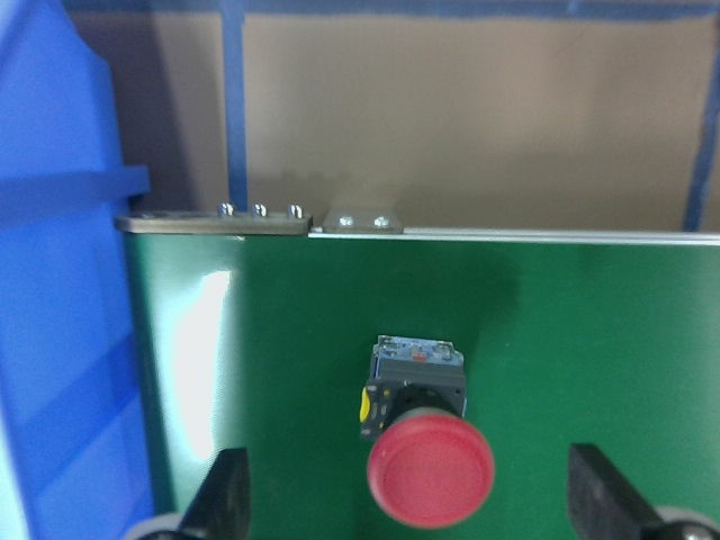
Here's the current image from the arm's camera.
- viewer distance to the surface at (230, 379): 0.228m
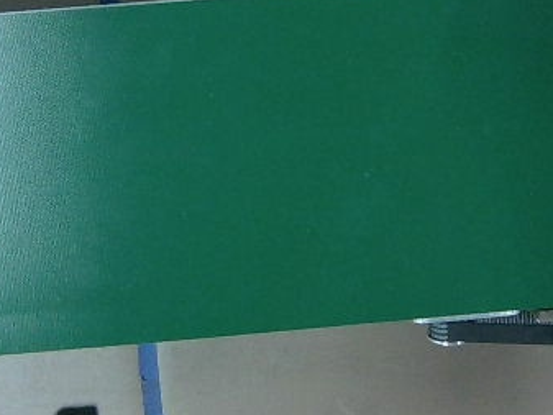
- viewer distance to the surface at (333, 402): 0.435m
